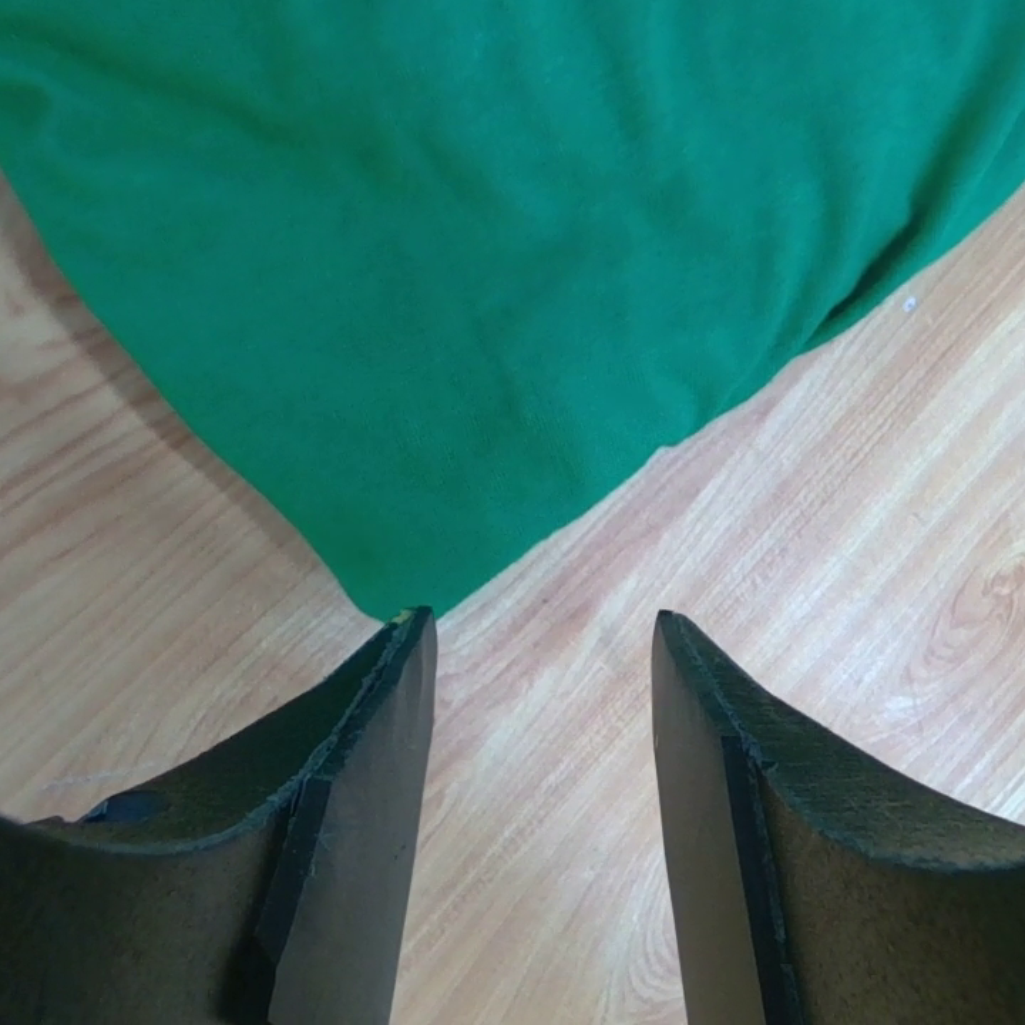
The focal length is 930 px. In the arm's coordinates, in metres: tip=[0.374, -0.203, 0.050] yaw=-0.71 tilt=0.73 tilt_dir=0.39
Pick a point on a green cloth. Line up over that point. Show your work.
Green cloth: at (456, 232)
Going straight down, the gripper lands at: (500, 599)
Offset right in the picture ~ -0.010 m
Offset up in the picture ~ 0.064 m
Picture right, in the arm's axes = (cos(yaw), sin(yaw)) = (cos(-0.71), sin(-0.71)) = (0.758, -0.652)
Picture up, in the arm's axes = (-sin(yaw), cos(yaw)) = (0.652, 0.758)
Move = offset right * picture right + offset up * picture up = -0.010 * (0.758, -0.652) + 0.064 * (0.652, 0.758) = (0.034, 0.055) m
New position = tip + move = (0.374, -0.203) + (0.034, 0.055) = (0.408, -0.148) m
Distance to move = sqrt(0.034**2 + 0.055**2) = 0.065 m
Lined up before the move (within 0.02 m)? 0.065 >= 0.02, so no
